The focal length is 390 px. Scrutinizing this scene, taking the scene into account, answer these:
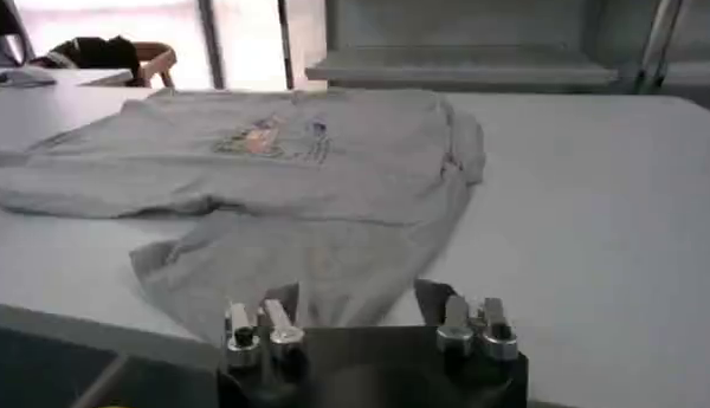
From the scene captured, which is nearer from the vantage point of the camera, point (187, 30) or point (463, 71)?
point (463, 71)

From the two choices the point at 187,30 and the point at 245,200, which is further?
the point at 187,30

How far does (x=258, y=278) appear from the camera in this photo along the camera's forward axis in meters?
0.269

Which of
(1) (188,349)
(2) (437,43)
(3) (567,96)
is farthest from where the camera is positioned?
(2) (437,43)

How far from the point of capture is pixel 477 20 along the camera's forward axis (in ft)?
4.669

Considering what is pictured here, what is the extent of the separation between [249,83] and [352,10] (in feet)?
2.416

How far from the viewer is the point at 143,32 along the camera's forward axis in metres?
2.026

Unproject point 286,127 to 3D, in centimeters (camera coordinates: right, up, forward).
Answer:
(-9.6, 10.8, 55.2)

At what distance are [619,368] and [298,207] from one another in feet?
0.829

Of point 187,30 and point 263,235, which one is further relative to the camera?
point 187,30

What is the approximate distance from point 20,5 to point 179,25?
3.167 feet

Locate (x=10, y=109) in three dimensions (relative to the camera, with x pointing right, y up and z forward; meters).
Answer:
(-0.643, 0.176, 0.718)

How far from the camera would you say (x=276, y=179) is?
40.3 cm

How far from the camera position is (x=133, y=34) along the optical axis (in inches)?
80.66

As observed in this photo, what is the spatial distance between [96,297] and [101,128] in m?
0.419

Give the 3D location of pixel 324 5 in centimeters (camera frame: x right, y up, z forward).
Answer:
(-11.6, 75.5, 149.6)

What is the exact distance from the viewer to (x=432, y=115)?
1.872ft

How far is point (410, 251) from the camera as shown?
0.952 feet

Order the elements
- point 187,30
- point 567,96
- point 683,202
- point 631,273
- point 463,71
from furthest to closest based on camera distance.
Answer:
1. point 187,30
2. point 463,71
3. point 567,96
4. point 683,202
5. point 631,273

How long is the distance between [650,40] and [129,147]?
1.142 metres

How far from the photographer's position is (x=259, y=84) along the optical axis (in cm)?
198.3

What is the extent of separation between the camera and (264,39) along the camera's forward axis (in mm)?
1869

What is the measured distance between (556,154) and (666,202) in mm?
124
